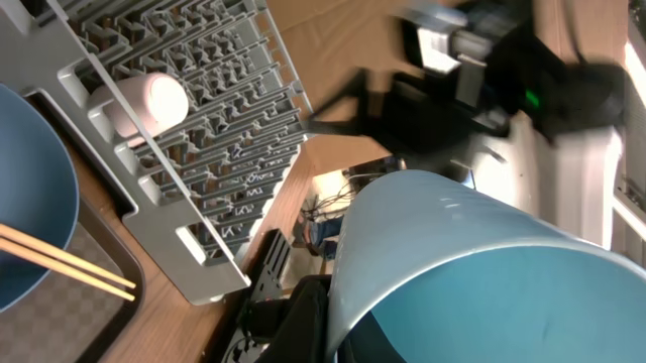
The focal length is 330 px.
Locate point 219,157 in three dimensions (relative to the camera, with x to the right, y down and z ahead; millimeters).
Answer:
(-157, -36, 485)

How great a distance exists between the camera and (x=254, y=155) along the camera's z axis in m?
0.619

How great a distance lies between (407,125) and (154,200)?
27.9 cm

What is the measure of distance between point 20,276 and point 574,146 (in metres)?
0.477

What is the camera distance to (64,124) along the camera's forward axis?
1.054ft

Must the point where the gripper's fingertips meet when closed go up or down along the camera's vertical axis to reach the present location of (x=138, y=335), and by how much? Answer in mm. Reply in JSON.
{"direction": "down", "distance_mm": 140}

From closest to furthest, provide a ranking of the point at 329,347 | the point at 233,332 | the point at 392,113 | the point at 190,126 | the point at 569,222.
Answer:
1. the point at 329,347
2. the point at 392,113
3. the point at 569,222
4. the point at 233,332
5. the point at 190,126

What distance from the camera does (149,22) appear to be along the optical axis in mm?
478

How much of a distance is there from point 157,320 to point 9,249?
19.5 cm

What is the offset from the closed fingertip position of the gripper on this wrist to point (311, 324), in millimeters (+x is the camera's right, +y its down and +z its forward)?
(-2, -4, -26)

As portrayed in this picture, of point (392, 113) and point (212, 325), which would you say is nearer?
point (392, 113)

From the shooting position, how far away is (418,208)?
0.099 metres

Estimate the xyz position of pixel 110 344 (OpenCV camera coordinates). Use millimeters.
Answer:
(-216, 163, 326)

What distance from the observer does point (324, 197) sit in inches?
127.94

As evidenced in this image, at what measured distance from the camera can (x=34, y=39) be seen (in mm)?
281

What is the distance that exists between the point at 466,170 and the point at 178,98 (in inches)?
12.06

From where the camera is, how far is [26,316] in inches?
10.96

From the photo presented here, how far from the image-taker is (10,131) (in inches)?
10.98

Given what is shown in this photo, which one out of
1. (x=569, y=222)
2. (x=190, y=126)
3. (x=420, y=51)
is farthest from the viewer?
(x=190, y=126)

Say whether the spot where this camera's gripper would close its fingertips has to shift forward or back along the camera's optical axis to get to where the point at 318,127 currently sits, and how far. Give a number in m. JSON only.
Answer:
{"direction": "forward", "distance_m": 0.191}

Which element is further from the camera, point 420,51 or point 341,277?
point 420,51

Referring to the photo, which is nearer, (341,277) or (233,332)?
(341,277)

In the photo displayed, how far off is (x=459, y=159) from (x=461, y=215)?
0.525 feet

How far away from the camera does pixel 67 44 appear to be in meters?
0.280

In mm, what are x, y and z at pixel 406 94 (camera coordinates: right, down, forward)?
(71, -77, 286)

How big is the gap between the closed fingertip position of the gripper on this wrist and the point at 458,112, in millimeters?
213
